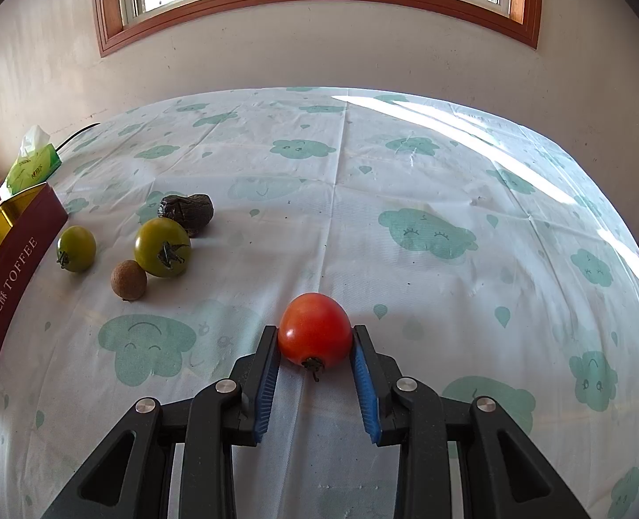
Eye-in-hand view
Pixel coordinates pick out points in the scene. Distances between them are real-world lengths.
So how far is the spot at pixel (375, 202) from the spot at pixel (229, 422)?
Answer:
172 mm
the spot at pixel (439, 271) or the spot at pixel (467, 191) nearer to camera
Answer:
the spot at pixel (439, 271)
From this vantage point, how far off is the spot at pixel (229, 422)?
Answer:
65 mm
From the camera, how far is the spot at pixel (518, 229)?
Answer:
181 mm
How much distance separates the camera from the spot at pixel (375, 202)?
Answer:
195 mm
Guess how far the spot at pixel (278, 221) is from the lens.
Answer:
182 mm
